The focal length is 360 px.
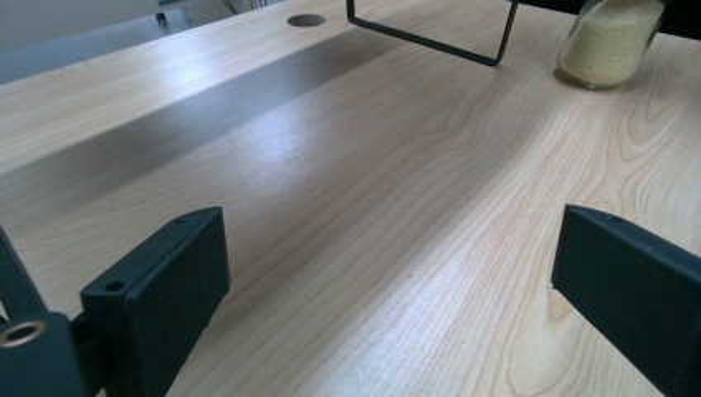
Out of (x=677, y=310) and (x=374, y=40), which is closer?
(x=677, y=310)

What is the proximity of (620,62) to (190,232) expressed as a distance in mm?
374

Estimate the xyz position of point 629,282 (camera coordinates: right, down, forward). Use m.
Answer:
(0.058, 0.017, 0.074)

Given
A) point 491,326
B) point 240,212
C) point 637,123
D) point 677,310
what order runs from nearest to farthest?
1. point 677,310
2. point 491,326
3. point 240,212
4. point 637,123

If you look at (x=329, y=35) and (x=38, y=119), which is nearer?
(x=38, y=119)

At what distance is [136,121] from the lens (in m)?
0.29

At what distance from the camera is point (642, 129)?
280 mm

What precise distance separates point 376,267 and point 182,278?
123mm

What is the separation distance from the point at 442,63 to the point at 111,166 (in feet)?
1.04

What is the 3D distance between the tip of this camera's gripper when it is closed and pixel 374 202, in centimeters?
10.6

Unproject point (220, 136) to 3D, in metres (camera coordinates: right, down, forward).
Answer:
(-0.100, -0.048, 0.275)

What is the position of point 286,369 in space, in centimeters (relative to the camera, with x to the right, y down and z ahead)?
(-2.6, 7.0, 14.8)

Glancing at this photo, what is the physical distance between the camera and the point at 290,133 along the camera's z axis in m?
0.28

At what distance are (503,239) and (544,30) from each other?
1.255ft

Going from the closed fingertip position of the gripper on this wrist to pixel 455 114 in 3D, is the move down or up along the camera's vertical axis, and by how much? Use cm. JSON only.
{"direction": "up", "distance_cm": 7.7}

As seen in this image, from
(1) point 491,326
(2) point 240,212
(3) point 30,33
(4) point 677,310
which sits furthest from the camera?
(3) point 30,33

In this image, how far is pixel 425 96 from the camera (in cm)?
32.1

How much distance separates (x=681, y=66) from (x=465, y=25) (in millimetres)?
232

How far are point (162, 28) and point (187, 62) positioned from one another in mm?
1487

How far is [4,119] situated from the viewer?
0.30m

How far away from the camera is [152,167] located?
24.7 centimetres

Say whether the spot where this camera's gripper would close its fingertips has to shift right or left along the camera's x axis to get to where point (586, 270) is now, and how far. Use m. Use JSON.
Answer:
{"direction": "right", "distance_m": 0.047}

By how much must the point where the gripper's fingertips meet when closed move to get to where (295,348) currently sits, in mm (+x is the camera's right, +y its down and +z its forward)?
(-34, 57, 41)

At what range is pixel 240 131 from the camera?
0.28 meters

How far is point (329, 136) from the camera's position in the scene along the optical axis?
0.897 ft

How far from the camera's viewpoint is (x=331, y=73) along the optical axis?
0.36 metres

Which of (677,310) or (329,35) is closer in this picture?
(677,310)
